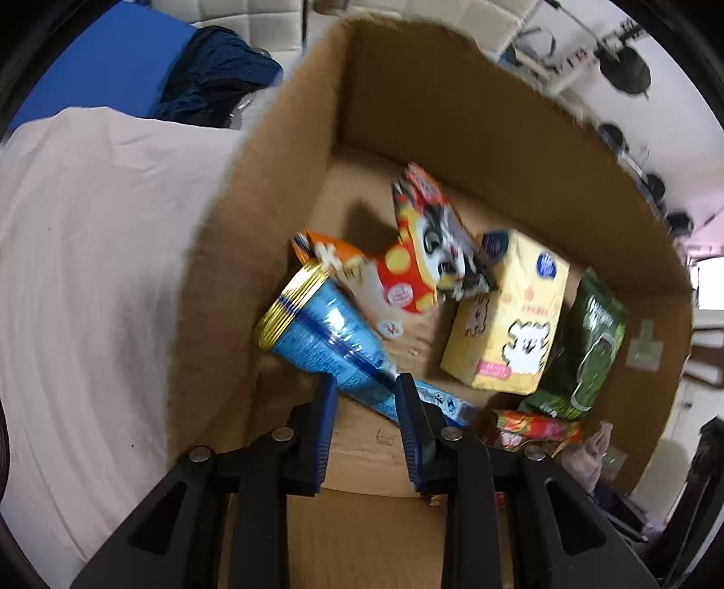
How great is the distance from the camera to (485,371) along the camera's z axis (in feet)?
0.398

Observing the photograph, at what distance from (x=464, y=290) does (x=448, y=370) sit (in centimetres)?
5.2

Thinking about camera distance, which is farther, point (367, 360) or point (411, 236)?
point (367, 360)

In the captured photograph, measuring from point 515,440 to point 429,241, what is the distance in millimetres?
114

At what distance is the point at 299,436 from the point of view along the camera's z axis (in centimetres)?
7.5

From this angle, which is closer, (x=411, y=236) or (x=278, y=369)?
(x=411, y=236)

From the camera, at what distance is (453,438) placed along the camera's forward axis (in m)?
0.072

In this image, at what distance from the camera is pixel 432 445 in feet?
0.233

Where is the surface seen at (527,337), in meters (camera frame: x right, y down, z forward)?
(0.083, 0.015, 0.123)

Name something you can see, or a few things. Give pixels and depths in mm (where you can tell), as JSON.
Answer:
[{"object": "blue foil snack bag", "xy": [326, 335], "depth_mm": 117}, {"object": "cardboard box", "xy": [407, 100]}, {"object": "blue mat", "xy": [104, 59]}]

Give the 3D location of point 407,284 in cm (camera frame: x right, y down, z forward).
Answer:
(1.6, -0.9, 10.0)

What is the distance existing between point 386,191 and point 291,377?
0.367 feet

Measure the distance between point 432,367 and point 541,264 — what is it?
8.4 centimetres

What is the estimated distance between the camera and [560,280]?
0.400ft

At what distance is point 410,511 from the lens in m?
0.148

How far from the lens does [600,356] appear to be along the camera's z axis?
0.126 meters

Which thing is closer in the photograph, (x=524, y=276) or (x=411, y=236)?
(x=411, y=236)

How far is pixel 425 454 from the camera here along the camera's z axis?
6.9cm
